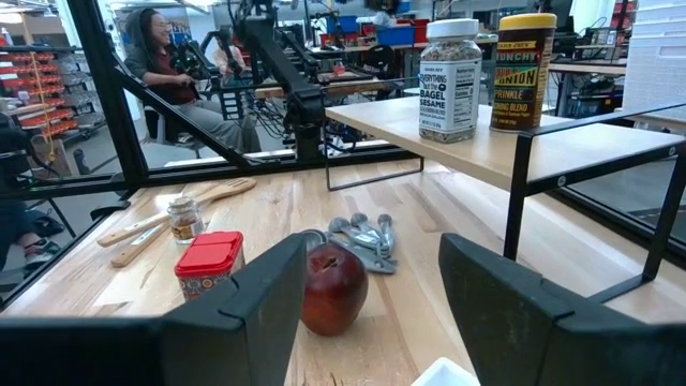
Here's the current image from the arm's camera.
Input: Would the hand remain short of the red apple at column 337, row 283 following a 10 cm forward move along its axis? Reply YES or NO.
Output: YES
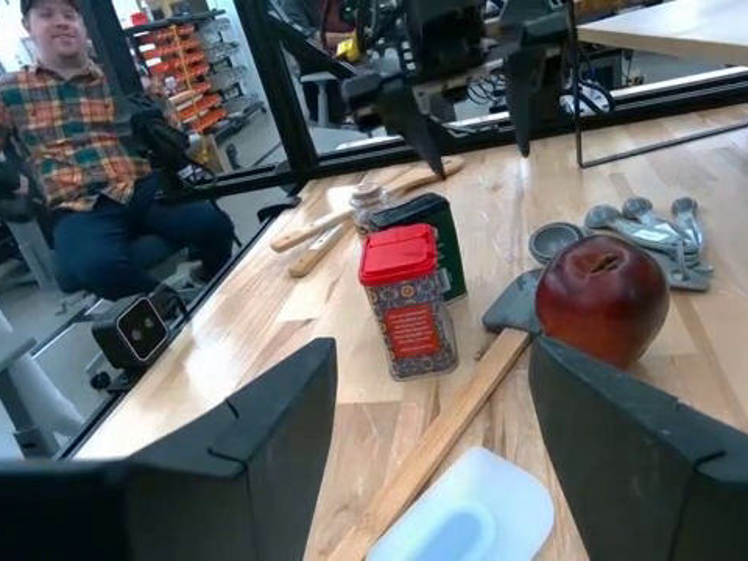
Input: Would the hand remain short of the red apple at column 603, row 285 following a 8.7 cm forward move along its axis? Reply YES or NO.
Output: YES
